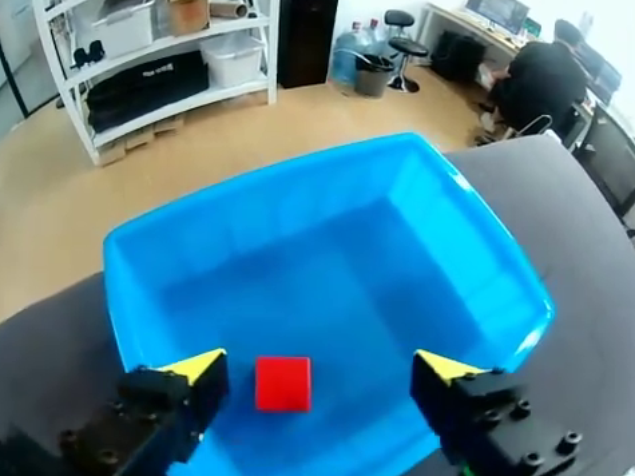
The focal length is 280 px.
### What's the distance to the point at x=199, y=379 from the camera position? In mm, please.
80 millimetres

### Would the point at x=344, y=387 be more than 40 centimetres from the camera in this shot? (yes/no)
no

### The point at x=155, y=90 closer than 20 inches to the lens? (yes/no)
no

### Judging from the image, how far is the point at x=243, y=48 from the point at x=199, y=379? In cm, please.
164.3 centimetres

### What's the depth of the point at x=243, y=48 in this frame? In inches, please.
49.4 inches

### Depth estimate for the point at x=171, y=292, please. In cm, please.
17.5 centimetres

